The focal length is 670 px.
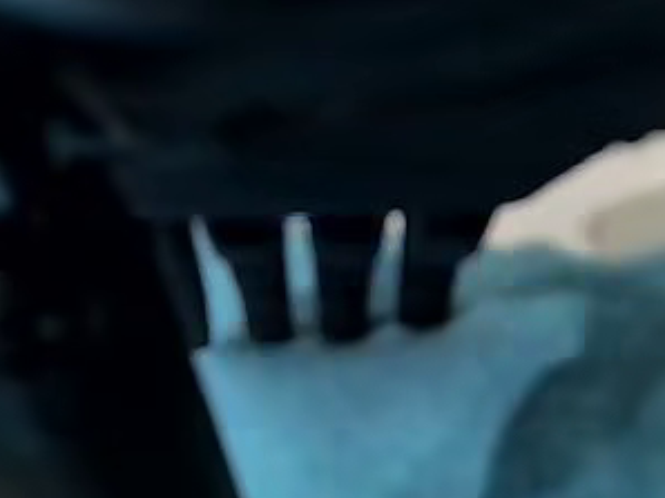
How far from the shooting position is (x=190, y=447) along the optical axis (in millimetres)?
67

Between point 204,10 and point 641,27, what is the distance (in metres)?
0.03

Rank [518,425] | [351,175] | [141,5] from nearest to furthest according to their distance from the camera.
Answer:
1. [141,5]
2. [351,175]
3. [518,425]

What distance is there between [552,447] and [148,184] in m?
0.11

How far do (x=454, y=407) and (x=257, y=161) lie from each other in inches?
4.04

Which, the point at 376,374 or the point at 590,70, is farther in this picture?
the point at 376,374

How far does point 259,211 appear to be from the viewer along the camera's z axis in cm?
7.5

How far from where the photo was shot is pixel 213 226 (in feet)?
0.42

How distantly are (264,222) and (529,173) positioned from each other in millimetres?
70

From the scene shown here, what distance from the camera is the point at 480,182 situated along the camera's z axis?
0.07 meters

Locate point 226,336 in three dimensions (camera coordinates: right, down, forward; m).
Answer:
(-0.030, 0.025, 0.188)

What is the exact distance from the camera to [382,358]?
0.544 feet

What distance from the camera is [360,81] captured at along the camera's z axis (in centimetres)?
5.4

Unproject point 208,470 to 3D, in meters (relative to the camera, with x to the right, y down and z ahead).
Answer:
(-0.013, 0.024, 0.069)

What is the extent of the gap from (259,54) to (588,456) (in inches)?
4.90

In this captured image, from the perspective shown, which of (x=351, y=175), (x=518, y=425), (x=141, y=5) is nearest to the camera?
(x=141, y=5)

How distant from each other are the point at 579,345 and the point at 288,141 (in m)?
0.12

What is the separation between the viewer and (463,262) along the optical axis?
0.15 meters

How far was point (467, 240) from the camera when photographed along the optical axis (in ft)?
0.45

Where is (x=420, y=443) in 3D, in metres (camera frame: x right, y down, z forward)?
(0.020, 0.044, 0.148)

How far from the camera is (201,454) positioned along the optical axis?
0.07 metres

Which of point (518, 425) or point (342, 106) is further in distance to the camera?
point (518, 425)
